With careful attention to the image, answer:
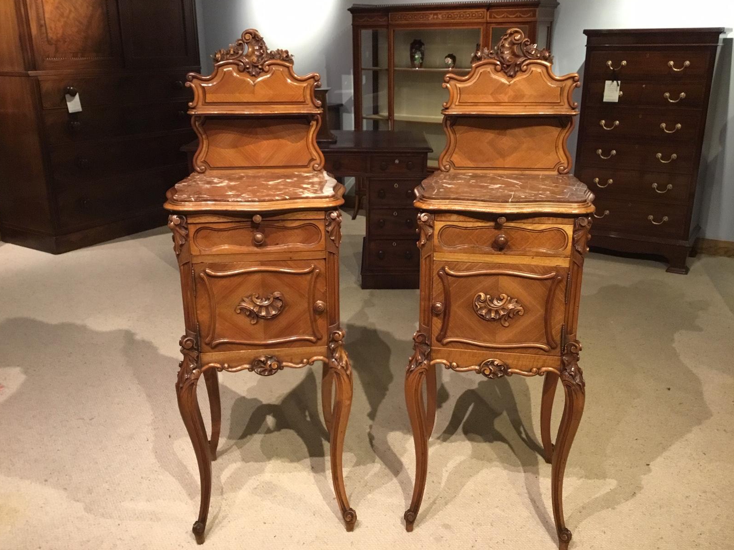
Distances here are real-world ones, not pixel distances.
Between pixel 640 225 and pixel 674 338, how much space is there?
49.6 inches

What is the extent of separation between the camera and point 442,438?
8.57 feet

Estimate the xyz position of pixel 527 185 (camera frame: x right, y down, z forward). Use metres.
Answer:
(0.48, -0.27, 2.01)

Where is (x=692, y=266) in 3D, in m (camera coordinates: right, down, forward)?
(2.21, -0.06, 4.57)

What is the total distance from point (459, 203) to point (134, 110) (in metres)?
4.17

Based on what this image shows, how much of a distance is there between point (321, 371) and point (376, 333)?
17.9 inches

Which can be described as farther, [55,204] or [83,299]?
[55,204]

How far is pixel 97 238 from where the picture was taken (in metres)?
5.19

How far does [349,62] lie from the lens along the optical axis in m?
5.92

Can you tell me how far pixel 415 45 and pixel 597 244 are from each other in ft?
6.90

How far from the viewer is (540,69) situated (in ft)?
7.23

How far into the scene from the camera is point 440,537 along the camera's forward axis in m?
2.10

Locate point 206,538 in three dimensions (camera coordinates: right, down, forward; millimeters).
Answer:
(-501, 823, 2107)

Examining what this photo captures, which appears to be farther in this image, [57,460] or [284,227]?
[57,460]

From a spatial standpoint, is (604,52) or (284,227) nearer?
(284,227)

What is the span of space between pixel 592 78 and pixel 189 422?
3.53 m

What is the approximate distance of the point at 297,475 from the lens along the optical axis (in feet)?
7.87

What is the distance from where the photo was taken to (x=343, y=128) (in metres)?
6.23

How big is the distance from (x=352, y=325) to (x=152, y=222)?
2.72 metres

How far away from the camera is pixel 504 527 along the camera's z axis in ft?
7.01

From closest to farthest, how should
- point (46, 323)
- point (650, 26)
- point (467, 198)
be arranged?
point (467, 198), point (46, 323), point (650, 26)

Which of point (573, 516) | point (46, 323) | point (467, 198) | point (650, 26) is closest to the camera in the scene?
point (467, 198)

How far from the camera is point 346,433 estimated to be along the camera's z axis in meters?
2.68
